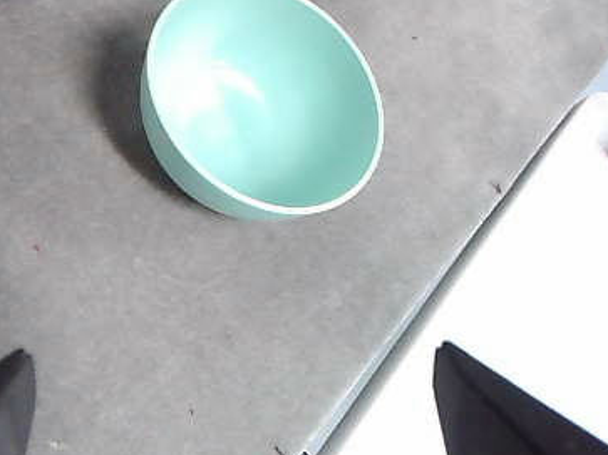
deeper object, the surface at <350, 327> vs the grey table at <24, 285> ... the surface at <350, 327>
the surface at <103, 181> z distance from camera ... 0.35 metres
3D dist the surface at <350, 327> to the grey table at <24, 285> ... 0.16 metres
